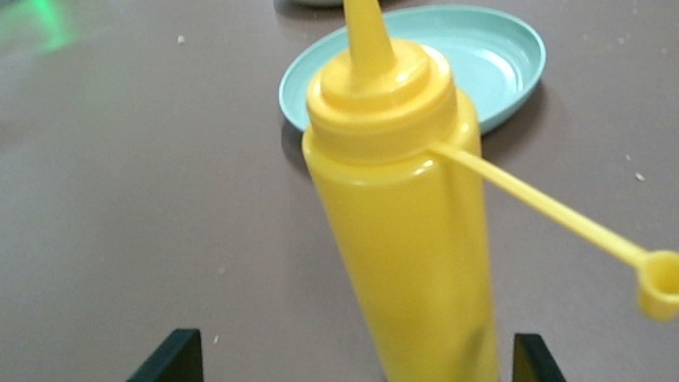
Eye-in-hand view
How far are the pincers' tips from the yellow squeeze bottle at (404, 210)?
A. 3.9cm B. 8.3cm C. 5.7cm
C. 5.7cm
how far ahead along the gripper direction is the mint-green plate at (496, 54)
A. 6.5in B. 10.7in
B. 10.7in
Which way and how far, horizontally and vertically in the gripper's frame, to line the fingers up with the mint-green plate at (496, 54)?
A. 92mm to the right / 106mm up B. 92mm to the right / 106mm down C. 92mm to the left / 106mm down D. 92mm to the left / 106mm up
A. 92mm to the right / 106mm up
